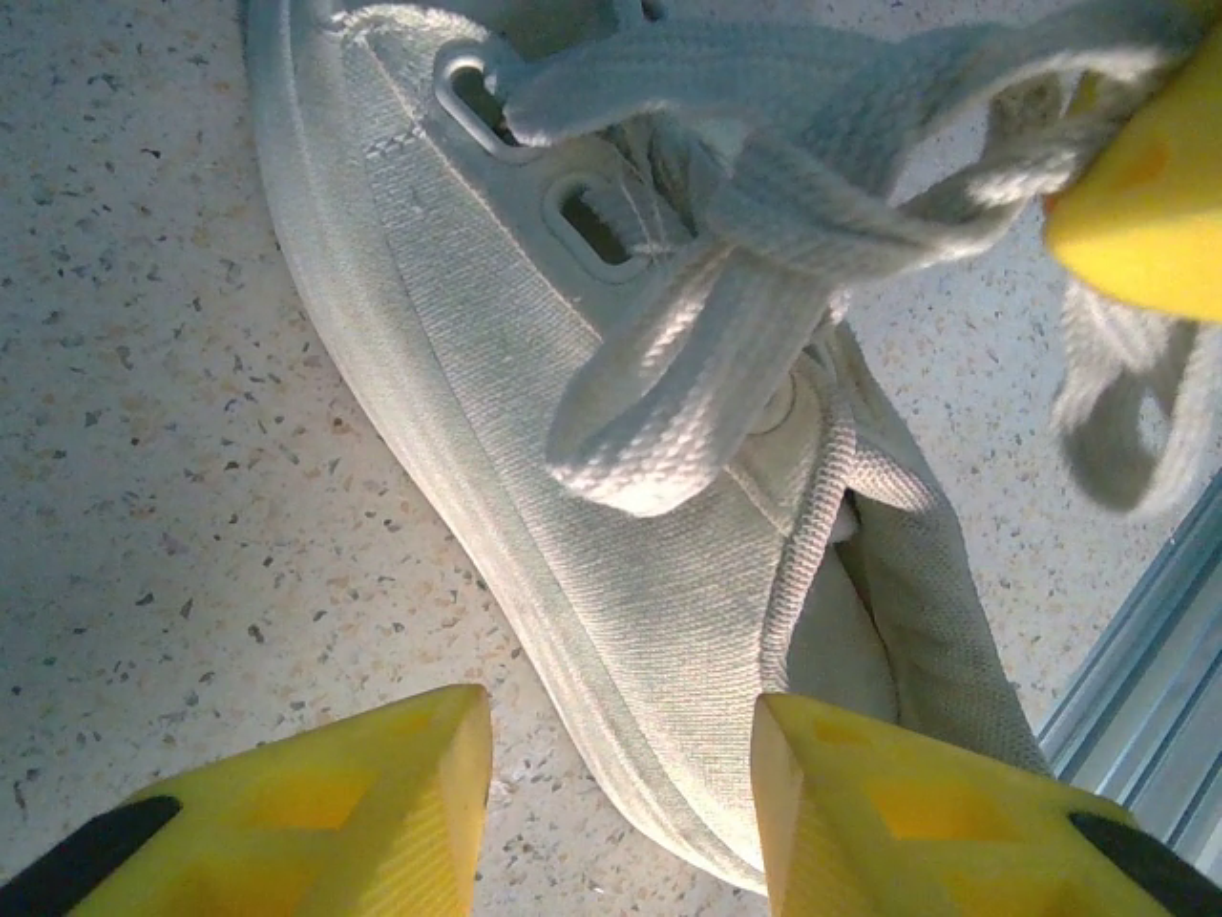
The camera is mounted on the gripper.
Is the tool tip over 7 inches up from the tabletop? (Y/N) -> N.
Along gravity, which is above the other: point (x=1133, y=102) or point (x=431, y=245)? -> Point (x=1133, y=102).
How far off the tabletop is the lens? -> 6.8 inches.
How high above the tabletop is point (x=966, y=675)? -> 2.8 inches.
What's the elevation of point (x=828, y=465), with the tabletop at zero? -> 3.4 inches.
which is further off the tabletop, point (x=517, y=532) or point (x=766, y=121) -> Point (x=766, y=121).
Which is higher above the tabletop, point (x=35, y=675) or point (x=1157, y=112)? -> Point (x=1157, y=112).
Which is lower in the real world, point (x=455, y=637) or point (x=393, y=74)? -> Point (x=455, y=637).
